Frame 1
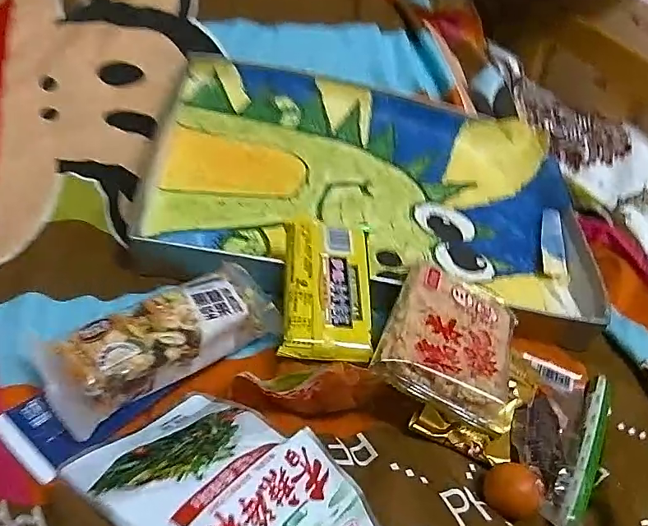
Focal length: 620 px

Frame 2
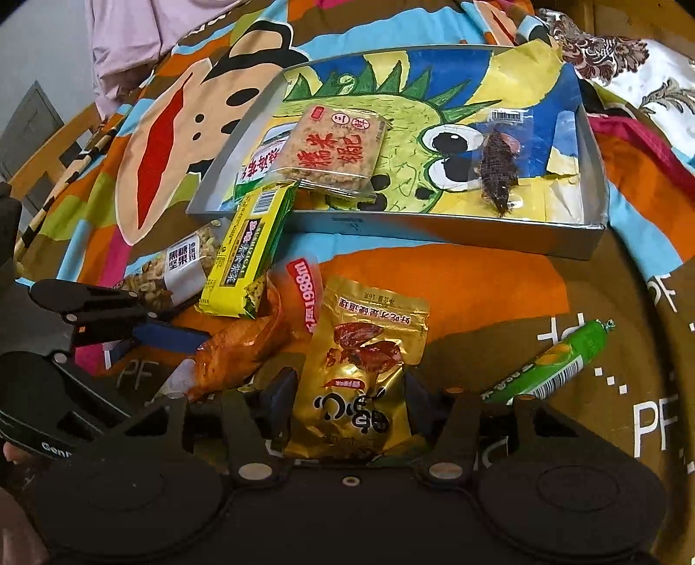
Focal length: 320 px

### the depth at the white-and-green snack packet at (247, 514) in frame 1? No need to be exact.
~230 mm

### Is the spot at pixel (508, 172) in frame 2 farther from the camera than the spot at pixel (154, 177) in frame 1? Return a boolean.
False

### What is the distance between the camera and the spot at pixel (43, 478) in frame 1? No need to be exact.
~245 mm

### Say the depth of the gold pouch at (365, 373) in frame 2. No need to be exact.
~133 mm

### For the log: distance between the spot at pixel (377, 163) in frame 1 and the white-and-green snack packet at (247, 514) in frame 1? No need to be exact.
~375 mm

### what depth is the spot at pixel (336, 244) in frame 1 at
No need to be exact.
~383 mm

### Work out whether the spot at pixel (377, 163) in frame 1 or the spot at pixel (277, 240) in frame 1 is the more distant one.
The spot at pixel (377, 163) in frame 1

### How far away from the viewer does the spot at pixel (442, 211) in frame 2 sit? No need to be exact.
~221 mm

